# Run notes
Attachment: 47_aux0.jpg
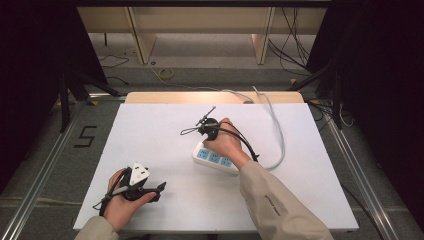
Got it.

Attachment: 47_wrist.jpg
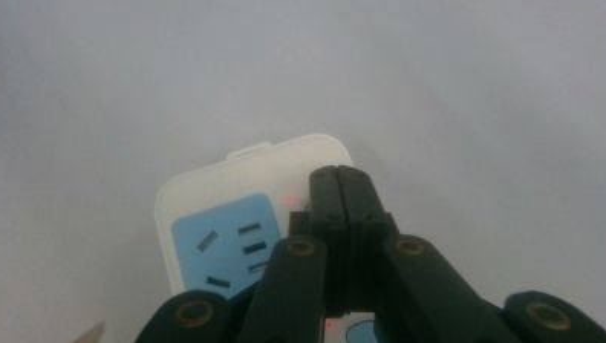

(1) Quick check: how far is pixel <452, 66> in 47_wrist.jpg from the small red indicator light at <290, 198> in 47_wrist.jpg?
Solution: 10.4 centimeters
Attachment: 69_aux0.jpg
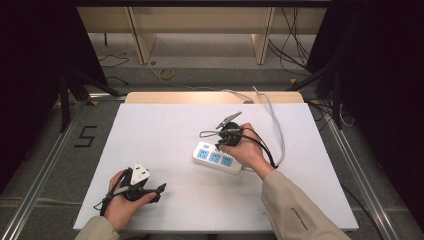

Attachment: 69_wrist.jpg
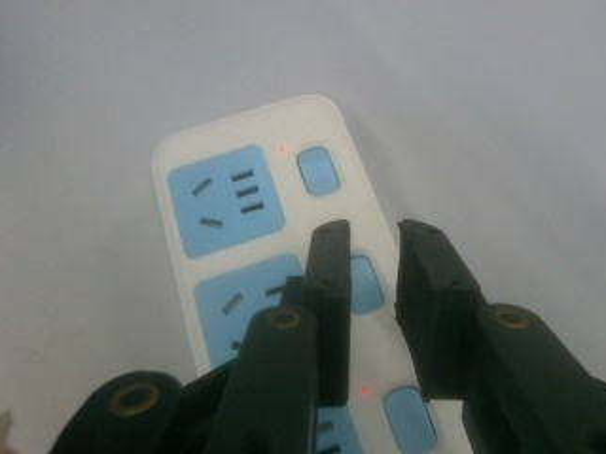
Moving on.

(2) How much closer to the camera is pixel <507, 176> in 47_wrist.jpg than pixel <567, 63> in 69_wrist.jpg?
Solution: 3.9 centimeters
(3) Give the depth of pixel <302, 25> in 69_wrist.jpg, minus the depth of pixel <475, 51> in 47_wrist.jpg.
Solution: 4.5 centimeters
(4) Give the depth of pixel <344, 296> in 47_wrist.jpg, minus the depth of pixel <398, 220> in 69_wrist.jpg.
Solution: -8.7 centimeters
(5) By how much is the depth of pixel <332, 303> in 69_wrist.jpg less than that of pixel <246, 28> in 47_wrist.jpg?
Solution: 8.4 centimeters
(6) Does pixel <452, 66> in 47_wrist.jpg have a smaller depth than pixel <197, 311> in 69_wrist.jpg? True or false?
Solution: false
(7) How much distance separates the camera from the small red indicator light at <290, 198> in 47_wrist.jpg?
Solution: 11.5 centimeters
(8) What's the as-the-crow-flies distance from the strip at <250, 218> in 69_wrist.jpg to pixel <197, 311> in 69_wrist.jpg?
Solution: 3.4 centimeters
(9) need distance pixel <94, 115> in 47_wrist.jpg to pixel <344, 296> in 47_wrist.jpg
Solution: 13.7 centimeters
